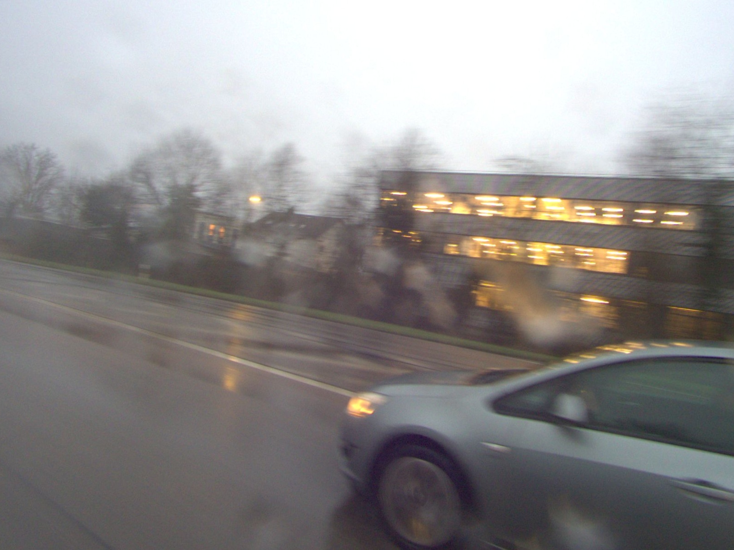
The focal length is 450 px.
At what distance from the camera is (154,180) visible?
1299 inches

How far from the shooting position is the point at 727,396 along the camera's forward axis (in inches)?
76.0

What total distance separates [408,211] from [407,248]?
1728 millimetres

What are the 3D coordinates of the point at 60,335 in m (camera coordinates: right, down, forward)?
(-5.12, 0.98, 7.77)

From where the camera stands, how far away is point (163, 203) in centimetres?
3277

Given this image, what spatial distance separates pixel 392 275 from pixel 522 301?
6.19 metres

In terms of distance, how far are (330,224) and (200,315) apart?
544 inches

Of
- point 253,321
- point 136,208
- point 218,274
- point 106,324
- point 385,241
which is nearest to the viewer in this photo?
point 106,324

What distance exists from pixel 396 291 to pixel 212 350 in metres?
14.1

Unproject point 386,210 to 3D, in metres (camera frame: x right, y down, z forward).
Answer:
(1.12, -3.55, 26.03)

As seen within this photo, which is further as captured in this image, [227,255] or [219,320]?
[227,255]

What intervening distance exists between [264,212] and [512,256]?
13990mm

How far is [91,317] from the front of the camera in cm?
1011

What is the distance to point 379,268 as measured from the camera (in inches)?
858

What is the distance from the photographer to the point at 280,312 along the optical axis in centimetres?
1791

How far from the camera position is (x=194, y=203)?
1445 inches

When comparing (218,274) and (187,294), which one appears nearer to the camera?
(187,294)

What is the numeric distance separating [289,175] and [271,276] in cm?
792

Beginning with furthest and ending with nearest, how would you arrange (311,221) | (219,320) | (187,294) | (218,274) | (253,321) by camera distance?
(218,274) → (311,221) → (187,294) → (253,321) → (219,320)

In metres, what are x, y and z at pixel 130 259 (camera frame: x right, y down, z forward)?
(-18.44, -1.16, 36.18)

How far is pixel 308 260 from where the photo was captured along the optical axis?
2772cm

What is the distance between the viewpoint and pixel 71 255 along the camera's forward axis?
36.8m

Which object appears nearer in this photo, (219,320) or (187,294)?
(219,320)
